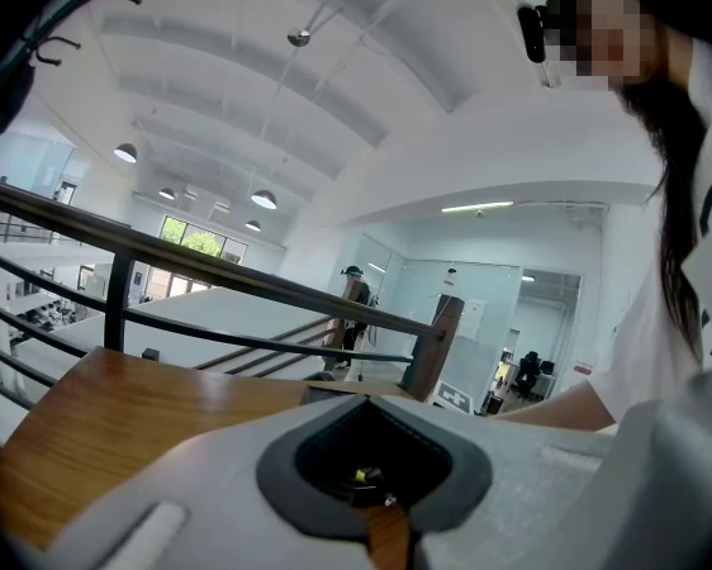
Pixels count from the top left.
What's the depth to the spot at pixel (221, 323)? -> 64.9 in
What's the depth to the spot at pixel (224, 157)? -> 139.3 in
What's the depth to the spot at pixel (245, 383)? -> 17.1 in
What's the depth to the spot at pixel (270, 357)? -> 78.6 in
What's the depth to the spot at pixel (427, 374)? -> 51.1 in
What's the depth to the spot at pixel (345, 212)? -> 119.2 in
